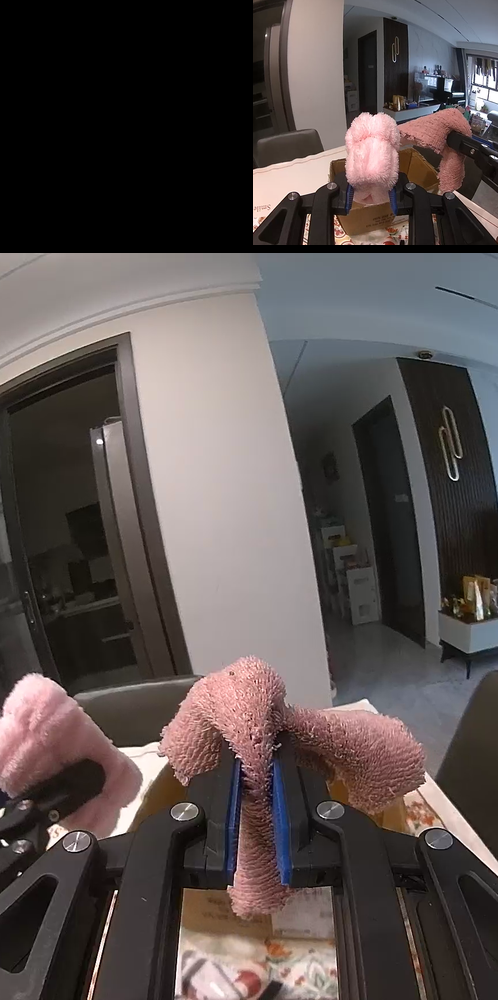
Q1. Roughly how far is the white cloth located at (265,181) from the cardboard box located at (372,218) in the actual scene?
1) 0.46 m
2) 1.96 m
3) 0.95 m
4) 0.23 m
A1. 1

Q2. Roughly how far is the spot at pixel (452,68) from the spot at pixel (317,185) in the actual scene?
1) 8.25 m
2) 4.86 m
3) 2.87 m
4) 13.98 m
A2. 2

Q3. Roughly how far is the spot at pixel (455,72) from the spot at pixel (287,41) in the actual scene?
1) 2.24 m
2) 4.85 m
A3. 2

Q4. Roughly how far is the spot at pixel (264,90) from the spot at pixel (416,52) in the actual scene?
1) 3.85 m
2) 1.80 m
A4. 1

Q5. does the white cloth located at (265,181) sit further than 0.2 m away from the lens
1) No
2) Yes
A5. 2

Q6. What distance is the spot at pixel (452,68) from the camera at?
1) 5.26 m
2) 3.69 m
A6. 2

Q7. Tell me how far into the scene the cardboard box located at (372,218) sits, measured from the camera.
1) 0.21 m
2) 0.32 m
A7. 1

